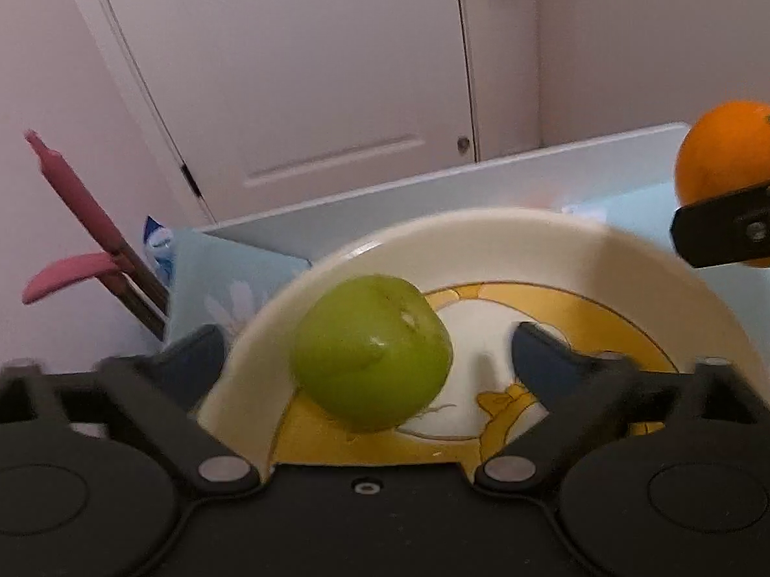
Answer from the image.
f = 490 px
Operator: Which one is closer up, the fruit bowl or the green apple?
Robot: green apple
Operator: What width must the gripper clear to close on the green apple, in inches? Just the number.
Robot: 2.0
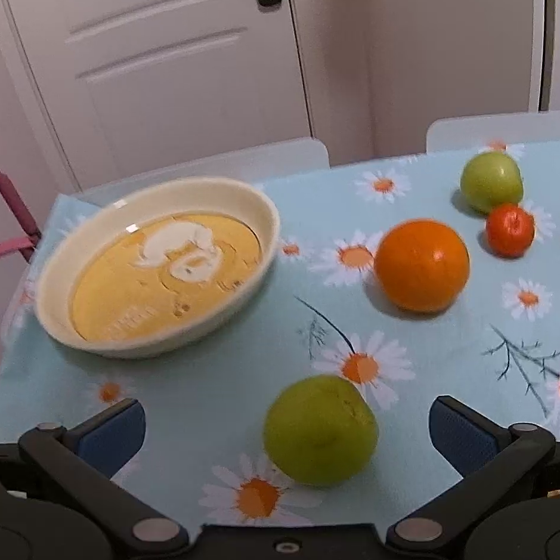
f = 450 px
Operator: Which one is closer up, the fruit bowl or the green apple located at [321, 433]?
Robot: green apple
